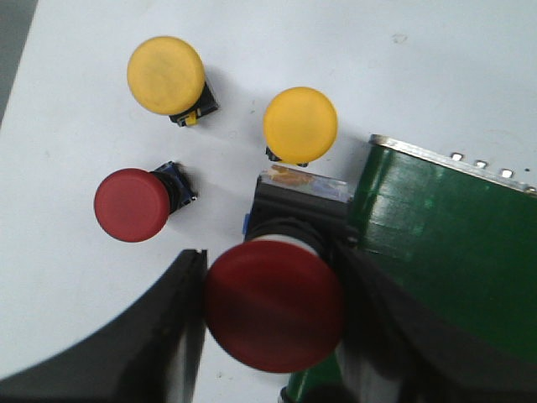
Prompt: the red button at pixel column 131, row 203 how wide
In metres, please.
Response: Roughly 0.038 metres.

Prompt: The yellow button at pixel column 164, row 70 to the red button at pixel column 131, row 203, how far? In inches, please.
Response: Roughly 2.7 inches.

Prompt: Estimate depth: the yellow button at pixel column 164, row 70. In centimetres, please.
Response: Roughly 20.6 centimetres.

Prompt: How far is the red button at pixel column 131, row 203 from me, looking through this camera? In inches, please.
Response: Roughly 8.4 inches.

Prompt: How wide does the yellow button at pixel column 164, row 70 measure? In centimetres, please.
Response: Roughly 3.8 centimetres.

